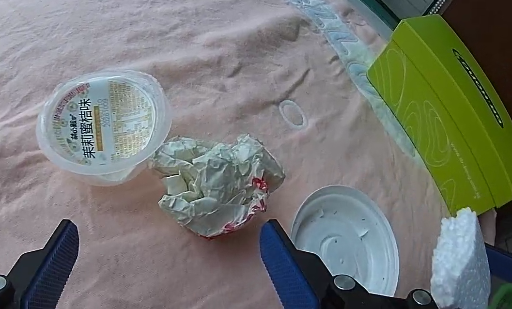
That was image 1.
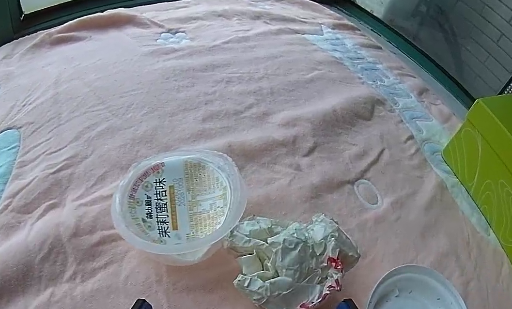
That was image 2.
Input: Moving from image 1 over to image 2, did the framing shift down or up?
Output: up
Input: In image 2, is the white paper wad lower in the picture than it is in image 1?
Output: yes
